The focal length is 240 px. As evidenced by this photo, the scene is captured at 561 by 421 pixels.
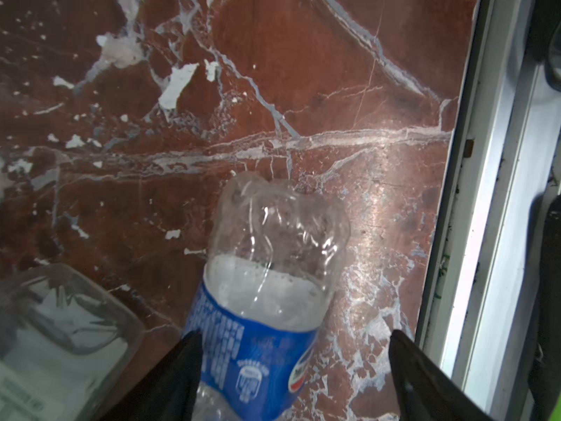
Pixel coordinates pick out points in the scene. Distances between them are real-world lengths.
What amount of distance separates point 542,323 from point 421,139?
4.55 inches

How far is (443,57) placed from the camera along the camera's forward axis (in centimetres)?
11.9

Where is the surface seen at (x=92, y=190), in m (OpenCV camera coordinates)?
(-0.102, -0.010, 0.136)

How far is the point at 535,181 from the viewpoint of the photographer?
122 mm

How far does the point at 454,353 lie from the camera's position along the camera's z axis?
5.42 inches

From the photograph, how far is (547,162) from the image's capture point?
0.121 metres

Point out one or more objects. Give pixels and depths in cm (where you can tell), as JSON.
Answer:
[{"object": "clear blue-labelled plastic bottle", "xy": [259, 327]}, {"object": "marble worktop", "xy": [324, 91], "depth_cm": 12.4}]

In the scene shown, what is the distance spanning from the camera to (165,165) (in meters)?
0.133

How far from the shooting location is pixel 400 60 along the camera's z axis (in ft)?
0.395

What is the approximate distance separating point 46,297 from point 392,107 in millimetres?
192

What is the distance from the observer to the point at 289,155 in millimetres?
129

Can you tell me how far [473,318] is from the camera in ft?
0.442

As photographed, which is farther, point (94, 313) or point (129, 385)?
point (129, 385)

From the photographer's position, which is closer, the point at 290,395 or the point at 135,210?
the point at 290,395

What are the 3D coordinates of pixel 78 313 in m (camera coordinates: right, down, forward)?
(-0.096, 0.046, 0.120)

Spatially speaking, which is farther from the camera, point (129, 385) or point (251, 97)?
point (129, 385)

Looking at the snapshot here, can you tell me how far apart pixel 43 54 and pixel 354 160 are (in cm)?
16.9

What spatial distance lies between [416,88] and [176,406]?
16.7cm
